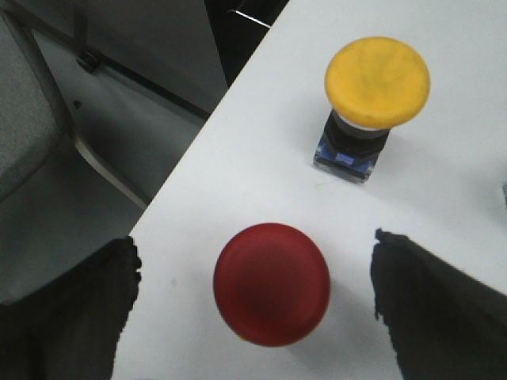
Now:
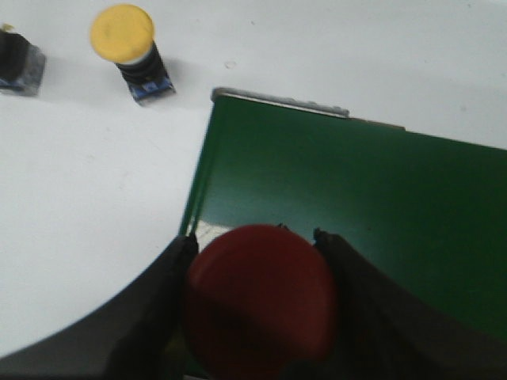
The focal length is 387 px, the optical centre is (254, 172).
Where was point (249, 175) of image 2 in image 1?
out of view
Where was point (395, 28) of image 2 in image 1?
out of view
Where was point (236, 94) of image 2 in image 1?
out of view
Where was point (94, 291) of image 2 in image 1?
out of view
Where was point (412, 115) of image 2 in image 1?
out of view
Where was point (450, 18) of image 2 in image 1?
out of view
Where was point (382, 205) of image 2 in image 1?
out of view
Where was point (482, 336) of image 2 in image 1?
on the gripper
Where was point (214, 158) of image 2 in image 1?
out of view
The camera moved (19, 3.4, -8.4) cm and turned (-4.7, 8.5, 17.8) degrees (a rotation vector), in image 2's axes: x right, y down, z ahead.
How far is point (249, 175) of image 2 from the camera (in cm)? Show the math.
Match in image 1: out of view, so can't triangulate
Depth by eye: about 21.5 cm
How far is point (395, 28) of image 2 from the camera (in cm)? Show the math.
Match in image 1: out of view, so can't triangulate
Depth by eye: about 30.9 cm
